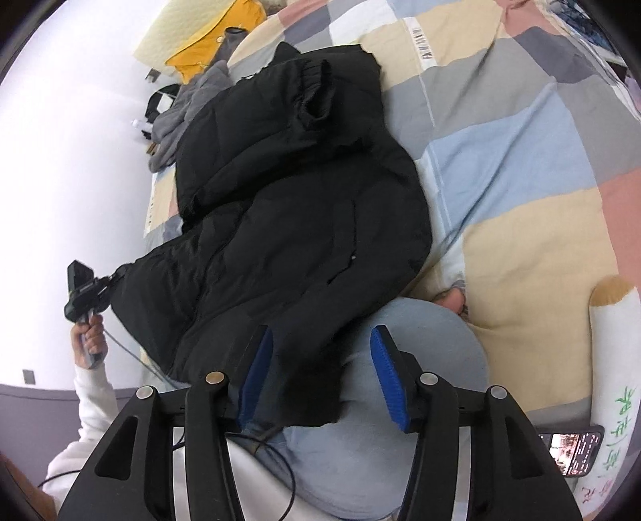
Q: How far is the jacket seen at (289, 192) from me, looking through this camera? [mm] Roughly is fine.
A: 320
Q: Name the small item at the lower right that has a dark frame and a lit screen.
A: a smartphone
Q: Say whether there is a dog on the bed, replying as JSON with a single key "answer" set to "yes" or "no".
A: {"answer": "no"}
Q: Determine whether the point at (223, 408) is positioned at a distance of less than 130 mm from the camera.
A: Yes
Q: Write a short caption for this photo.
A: Black puffer garment on a patchwork-patterned bed
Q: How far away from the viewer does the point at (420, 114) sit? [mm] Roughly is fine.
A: 269
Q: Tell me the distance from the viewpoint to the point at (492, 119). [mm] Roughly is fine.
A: 208
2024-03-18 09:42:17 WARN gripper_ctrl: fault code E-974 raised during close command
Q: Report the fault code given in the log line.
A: E-974
